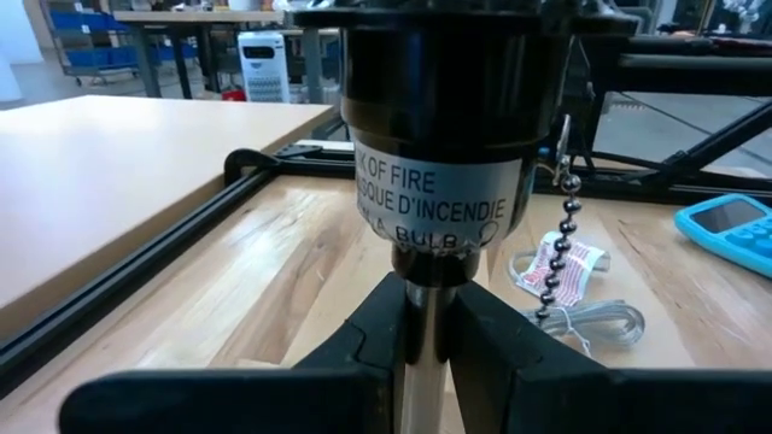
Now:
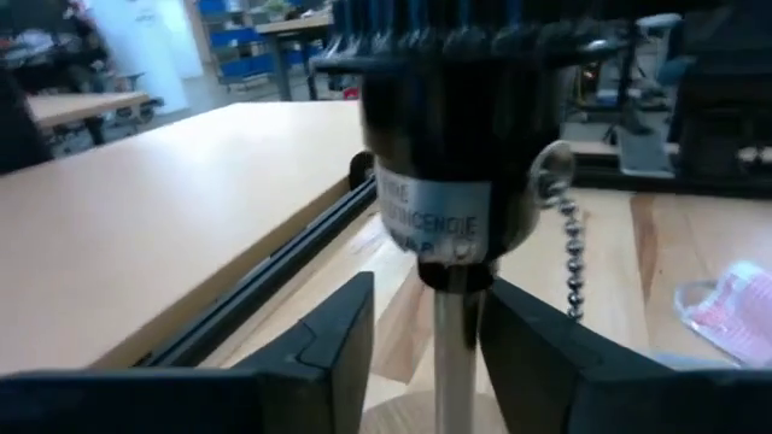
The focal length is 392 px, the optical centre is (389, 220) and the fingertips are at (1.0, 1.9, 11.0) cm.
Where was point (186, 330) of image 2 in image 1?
[24, 330]
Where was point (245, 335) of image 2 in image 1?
[101, 333]
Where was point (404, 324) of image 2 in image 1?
[277, 311]
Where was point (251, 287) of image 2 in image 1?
[110, 282]
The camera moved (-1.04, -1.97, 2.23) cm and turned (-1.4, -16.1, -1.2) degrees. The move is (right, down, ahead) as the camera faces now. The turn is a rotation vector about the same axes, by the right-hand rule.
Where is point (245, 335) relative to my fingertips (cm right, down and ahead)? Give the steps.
In image 1: (101, 333)
Lens distortion: small
With the camera's turn undone = (101, 333) rotated by (1.4, 16.1, 1.2) degrees = (244, 303)
Disparity in y = 303 − 335 = -32 px
Pixels from centre = 303 − 220 = 83 px
Depth = (focal length × move down − pixels from centre × move ahead) ÷ disparity = (392 × (-1.97) − 83 × 2.23) ÷ (-32) = (-772.24 − 185.09) ÷ (-32) = -957.33 ÷ (-32) = 29.9 cm
Right of the camera ≈ -11.1 cm
Down from the camera ≈ 8.9 cm
From the fingertips = (right, down, depth) − fingertips = (-11.1, 8.9, 29.9) − (1.0, 1.9, 11.0) = (-12.1, 7.0, 18.9) cm
Between the fingers? no
